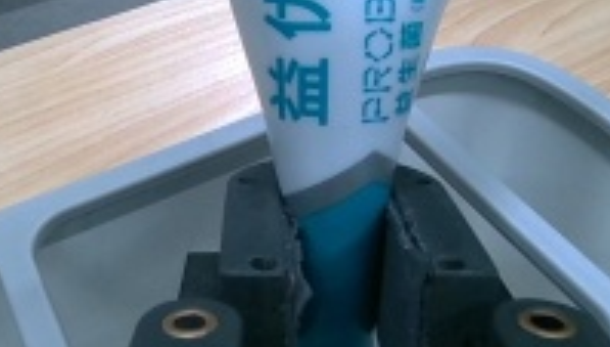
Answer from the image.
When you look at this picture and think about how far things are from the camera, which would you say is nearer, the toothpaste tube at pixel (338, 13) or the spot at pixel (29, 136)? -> The toothpaste tube at pixel (338, 13).
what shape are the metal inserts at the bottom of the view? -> They're round rings with a hole in the middle.
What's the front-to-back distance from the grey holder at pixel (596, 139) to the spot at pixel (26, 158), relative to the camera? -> 0.14 metres.
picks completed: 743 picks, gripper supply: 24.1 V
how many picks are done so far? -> 743 picks have been completed so far.
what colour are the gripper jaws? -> The gripper jaws are black or very dark grey.
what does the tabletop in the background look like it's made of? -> Light wood or wood-effect laminate
